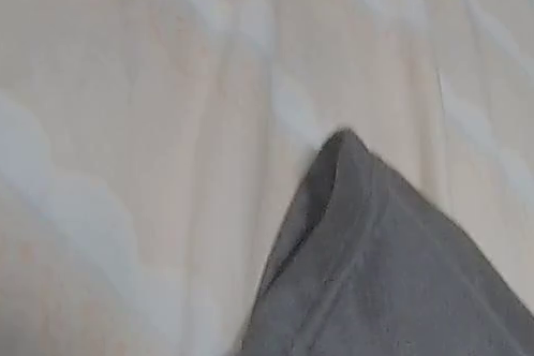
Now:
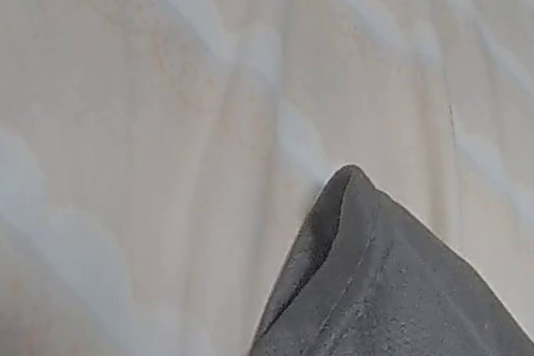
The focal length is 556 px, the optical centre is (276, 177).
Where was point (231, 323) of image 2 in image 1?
[233, 281]
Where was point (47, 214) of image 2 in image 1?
[54, 180]
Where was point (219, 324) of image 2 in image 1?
[222, 282]
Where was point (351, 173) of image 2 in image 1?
[344, 135]
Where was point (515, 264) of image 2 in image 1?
[504, 224]
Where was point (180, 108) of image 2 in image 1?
[178, 76]
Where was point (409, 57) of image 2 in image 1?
[397, 24]
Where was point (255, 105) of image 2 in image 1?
[250, 72]
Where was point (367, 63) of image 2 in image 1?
[357, 31]
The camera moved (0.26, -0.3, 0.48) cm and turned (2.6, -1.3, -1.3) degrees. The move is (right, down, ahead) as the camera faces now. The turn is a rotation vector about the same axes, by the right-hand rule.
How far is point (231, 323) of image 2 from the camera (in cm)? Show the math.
Same point in image 1: (233, 281)
Lens distortion: small
With the camera's turn undone = (233, 281) rotated by (-2.6, 1.3, 1.3) degrees = (243, 306)
Parallax in y = 306 - 323 = -17 px
Pixels from centre = 306 - 177 = 129 px
Depth = (focal length · move down - pixels from centre · move ahead) / parallax = (556 · (-0.3) - 129 · 0.48) / (-17) = (-166.8 - 61.92) / (-17) = -228.72 / (-17) = 13.5 cm
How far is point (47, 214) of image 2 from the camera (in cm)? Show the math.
Same point in image 1: (54, 180)
Lens distortion: too large to triangulate
Depth ≈ 11.3 cm
